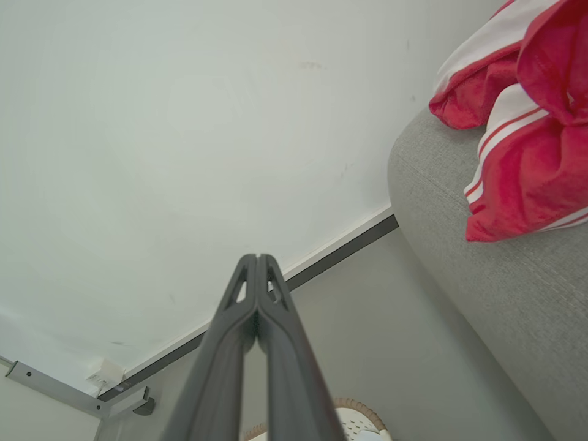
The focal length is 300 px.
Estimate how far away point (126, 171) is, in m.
0.640
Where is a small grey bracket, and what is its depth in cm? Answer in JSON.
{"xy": [24, 374], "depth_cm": 77.5}
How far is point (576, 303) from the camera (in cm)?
16.5
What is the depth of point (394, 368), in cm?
53.7
